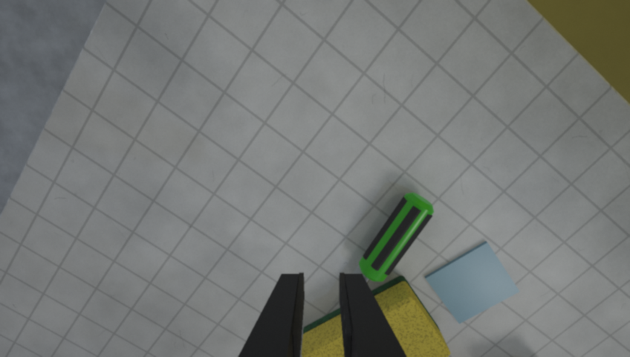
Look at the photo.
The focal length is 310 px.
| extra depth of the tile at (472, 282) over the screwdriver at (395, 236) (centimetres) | 3.1 |
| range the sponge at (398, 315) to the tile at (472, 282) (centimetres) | 6.5 |
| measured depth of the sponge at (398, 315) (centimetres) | 20.7 |
